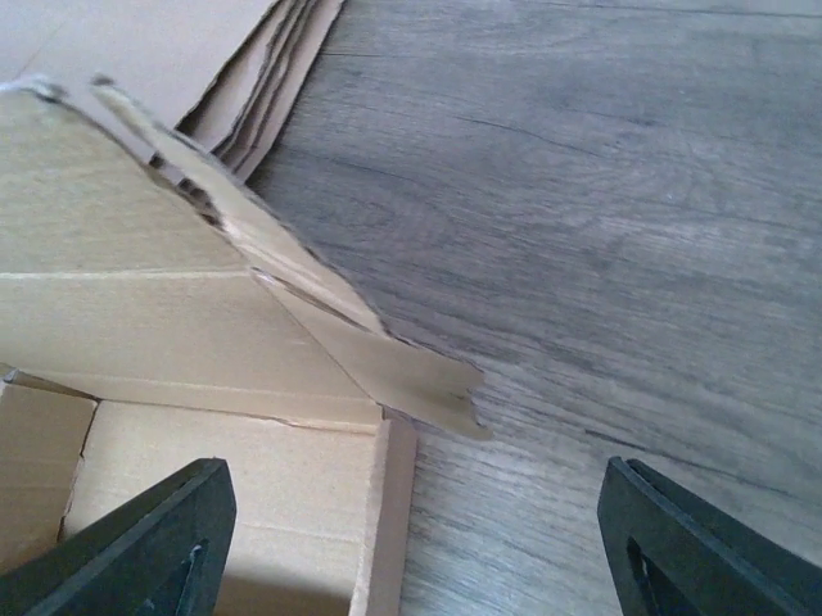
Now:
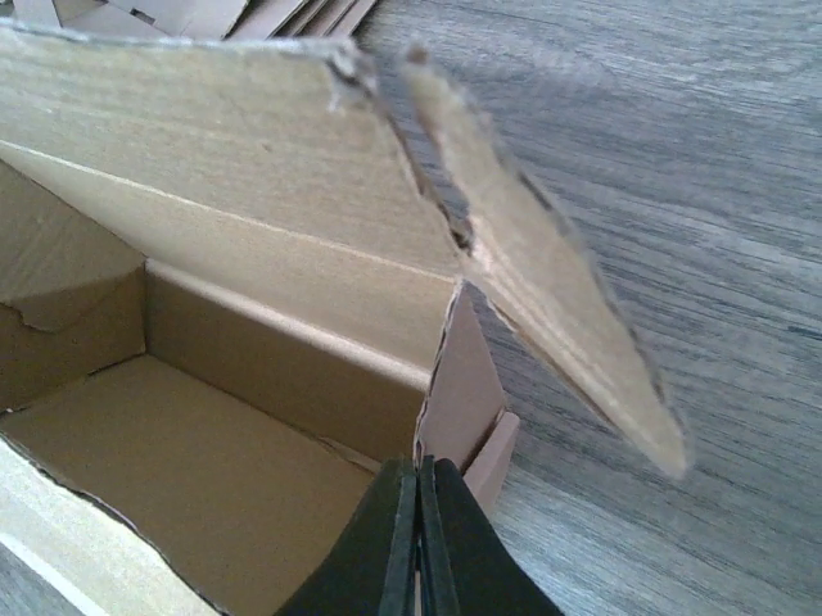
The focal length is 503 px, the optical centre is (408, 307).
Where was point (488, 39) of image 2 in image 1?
[358, 189]
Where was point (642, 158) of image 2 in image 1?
[477, 293]
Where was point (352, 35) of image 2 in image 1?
[247, 180]
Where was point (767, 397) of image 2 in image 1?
[572, 488]
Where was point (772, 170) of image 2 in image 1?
[570, 303]
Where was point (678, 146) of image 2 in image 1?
[504, 284]
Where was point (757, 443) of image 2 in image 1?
[566, 527]
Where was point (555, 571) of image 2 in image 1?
out of view
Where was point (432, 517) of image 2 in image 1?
on the gripper
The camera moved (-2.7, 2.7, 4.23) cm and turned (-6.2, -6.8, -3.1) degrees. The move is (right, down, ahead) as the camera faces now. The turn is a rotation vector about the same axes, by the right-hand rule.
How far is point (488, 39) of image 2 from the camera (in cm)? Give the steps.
In image 1: (358, 189)
Lens distortion: small
Corrected for the turn = (358, 189) rotated by (6.2, 6.8, 3.1) degrees = (425, 129)
Disparity in y = 129 - 39 = 90 px
Pixels from centre = 129 - 307 = -178 px
Depth = (focal length · move down - pixels from centre · move ahead) / disparity = (503 · 2.7 - (-178) · 4.23) / 90 = (1358.1 - (-752.94)) / 90 = 2111.04 / 90 = 23.5 cm
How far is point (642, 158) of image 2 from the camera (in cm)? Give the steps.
In image 1: (477, 293)
Lens distortion: small
Corrected for the turn = (477, 293) rotated by (6.2, 6.8, 3.1) degrees = (542, 243)
Disparity in x = 542 - 642 = -100 px
Pixels from centre = 542 - 408 = 134 px
Depth = (focal length · move right - pixels from centre · move ahead) / disparity = (503 · (-2.7) - 134 · 4.23) / (-100) = (-1358.1 - 566.82) / (-100) = -1924.92 / (-100) = 19.2 cm
